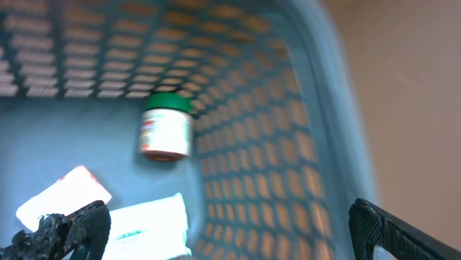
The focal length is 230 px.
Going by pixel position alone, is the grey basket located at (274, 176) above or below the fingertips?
Above.
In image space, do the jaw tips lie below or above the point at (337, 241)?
Above.
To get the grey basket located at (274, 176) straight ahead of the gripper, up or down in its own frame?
Down.
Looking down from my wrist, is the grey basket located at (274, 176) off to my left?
No.
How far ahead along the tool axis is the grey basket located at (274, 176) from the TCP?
0.141 m.
